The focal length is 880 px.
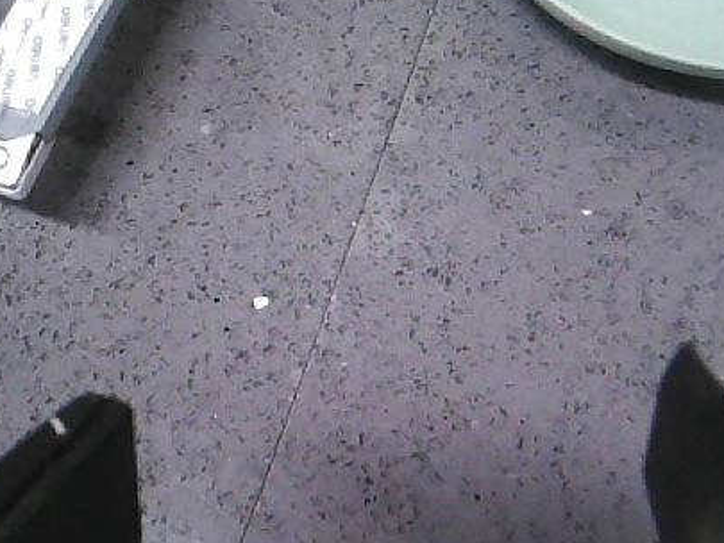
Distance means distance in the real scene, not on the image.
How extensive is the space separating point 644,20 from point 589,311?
11.4 centimetres

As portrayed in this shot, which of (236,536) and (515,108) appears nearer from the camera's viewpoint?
(236,536)

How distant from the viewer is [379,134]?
0.306m

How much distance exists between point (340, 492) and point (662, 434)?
0.164 meters

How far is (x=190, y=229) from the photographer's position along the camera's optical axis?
0.959ft

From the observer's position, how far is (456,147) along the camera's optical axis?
30.4 cm

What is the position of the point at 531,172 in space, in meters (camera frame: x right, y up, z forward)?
(0.059, 0.034, 0.301)

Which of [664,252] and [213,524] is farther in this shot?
[664,252]

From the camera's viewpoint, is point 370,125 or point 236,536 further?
point 370,125

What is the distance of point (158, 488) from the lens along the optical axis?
0.862ft

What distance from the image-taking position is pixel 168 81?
0.313 meters

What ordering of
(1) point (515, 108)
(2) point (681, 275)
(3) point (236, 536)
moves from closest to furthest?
(3) point (236, 536), (2) point (681, 275), (1) point (515, 108)

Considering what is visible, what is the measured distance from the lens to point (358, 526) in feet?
0.853

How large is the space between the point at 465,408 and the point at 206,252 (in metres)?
0.097

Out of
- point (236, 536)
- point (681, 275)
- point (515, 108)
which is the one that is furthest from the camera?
point (515, 108)

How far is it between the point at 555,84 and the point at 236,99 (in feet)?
0.376

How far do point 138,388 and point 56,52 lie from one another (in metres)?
0.106

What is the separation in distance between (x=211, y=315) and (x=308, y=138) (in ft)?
0.232

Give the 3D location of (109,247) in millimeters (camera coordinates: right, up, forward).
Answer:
(-82, 8, 290)

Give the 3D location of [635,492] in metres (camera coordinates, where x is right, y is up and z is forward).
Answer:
(0.080, -0.064, 0.264)

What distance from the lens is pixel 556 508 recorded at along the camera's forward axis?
10.32 inches

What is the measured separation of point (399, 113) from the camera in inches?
12.17

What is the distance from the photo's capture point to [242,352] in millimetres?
277
